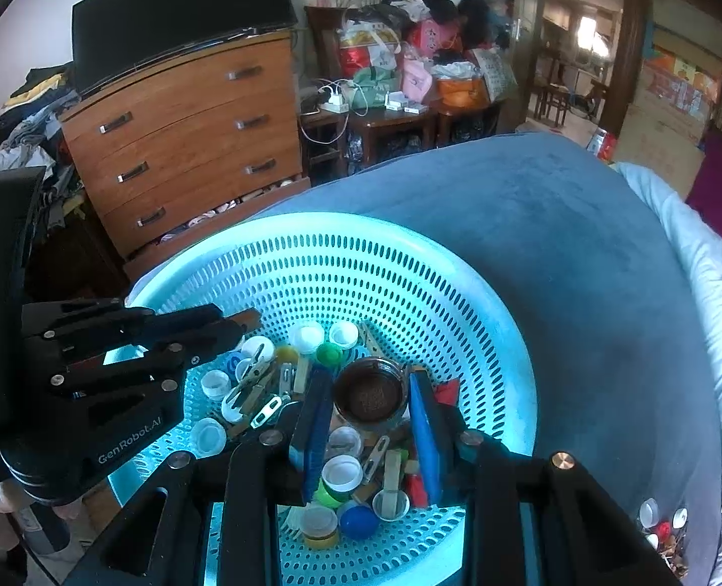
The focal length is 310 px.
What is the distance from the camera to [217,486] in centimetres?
6.1

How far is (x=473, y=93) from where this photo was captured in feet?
4.111

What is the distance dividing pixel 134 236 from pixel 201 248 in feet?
2.852

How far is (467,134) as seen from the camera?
1.467 meters

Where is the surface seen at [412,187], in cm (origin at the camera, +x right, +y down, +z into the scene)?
(9.8, -20.3, 56.4)

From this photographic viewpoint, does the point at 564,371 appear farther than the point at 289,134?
No

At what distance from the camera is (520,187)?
59.2cm

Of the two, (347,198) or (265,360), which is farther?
(347,198)

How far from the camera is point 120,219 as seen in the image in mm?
789

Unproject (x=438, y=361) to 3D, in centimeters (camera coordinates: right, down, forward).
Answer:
(7.8, 7.0, 30.2)

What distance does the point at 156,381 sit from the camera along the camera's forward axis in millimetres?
106

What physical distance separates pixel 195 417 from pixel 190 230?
0.906m

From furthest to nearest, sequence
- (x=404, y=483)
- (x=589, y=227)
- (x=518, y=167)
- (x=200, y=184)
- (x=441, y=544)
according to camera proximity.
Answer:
(x=200, y=184) → (x=518, y=167) → (x=589, y=227) → (x=404, y=483) → (x=441, y=544)

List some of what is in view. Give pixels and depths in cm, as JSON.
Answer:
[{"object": "wooden dresser", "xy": [185, 135], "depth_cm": 77.9}, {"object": "blue cap", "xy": [358, 521], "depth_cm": 19.3}, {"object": "round metal cup", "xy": [370, 396], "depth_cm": 11.5}]

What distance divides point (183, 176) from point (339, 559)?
1.086 m

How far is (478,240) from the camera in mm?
468

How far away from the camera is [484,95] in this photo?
1.311 metres

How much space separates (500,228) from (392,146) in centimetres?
95.8
